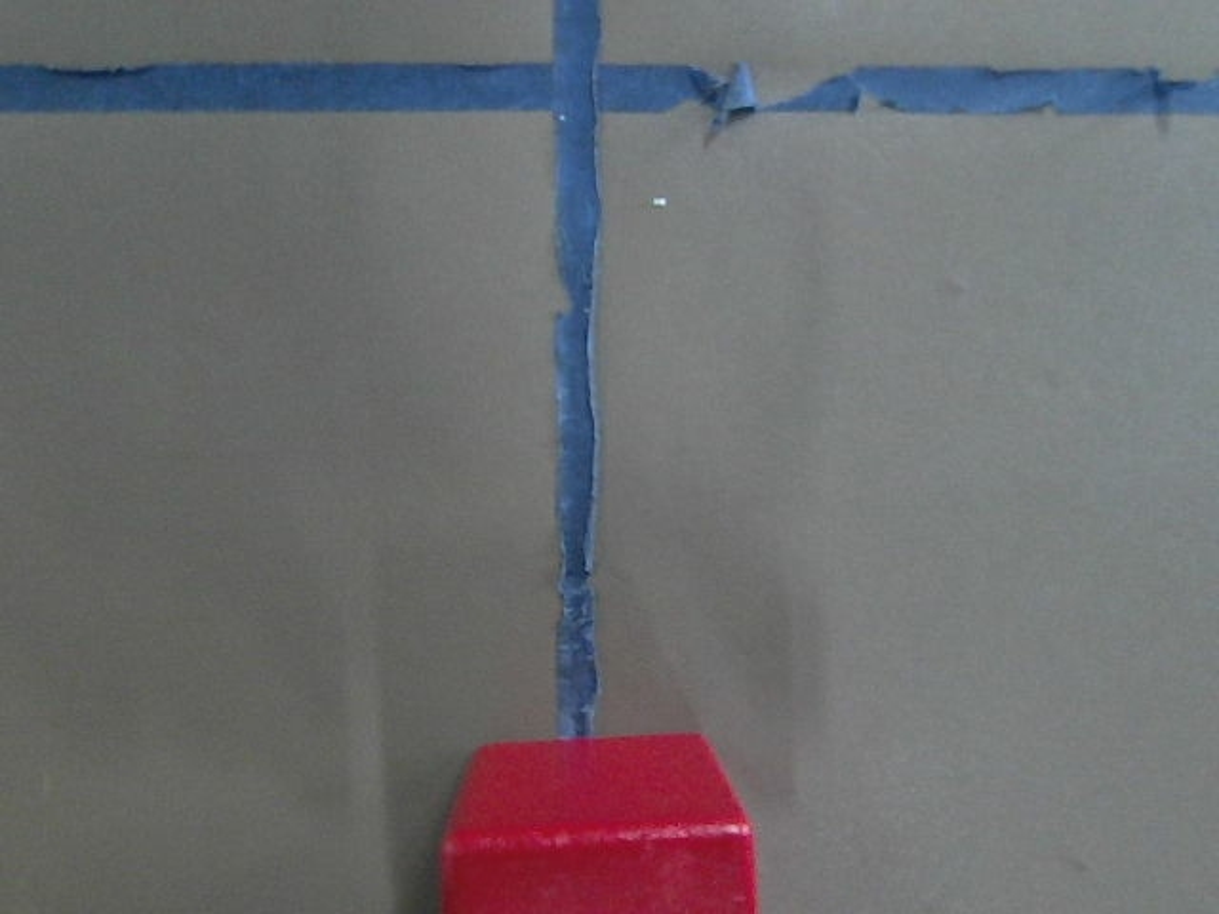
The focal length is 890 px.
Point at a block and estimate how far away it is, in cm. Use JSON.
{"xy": [616, 823], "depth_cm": 14.3}
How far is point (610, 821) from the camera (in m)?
0.144
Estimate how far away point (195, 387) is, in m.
0.186
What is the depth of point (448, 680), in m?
0.187
